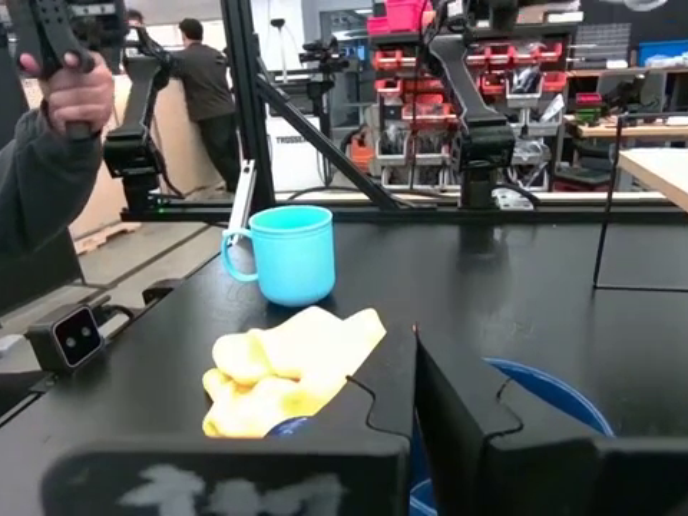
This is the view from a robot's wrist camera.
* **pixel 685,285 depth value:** 48.7 cm
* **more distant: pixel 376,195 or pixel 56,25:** pixel 376,195
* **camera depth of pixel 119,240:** 376.5 cm
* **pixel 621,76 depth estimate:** 306.0 cm
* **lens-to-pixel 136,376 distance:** 41.7 cm
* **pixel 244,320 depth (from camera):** 49.7 cm
